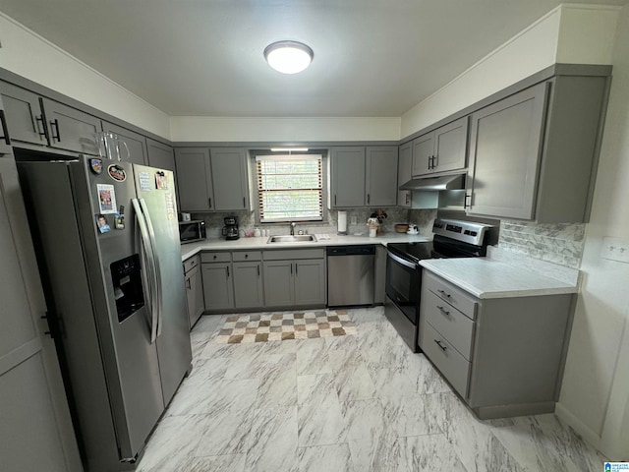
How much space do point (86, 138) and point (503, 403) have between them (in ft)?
11.7

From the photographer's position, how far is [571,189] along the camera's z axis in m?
1.48

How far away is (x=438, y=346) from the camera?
1.99m

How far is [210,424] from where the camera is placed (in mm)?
1681

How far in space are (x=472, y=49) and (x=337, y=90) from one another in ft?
3.85

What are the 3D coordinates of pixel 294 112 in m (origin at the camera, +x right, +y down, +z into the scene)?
(-0.26, -1.60, 3.14)

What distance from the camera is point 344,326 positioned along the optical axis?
2.85 metres

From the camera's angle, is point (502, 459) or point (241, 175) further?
point (241, 175)

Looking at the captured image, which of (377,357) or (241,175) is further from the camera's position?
(241,175)

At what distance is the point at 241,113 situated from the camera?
3.11 metres

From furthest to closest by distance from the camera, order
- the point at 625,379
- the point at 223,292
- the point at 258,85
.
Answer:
the point at 223,292 > the point at 258,85 > the point at 625,379

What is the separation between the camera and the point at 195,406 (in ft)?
5.97

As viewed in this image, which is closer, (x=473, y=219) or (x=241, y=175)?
(x=473, y=219)

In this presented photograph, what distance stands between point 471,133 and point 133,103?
10.6ft

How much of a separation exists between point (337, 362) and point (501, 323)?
4.47 ft

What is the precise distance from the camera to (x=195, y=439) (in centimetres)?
158

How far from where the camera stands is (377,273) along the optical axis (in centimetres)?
320

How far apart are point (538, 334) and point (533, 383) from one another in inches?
14.3

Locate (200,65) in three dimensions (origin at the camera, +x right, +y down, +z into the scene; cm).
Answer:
(-91, -136, 194)

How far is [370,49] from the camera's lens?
1.77 m

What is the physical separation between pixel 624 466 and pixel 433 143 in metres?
2.60

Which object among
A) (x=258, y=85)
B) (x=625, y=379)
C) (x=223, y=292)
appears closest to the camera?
(x=625, y=379)

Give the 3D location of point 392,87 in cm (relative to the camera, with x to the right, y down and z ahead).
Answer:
(78, -149, 244)
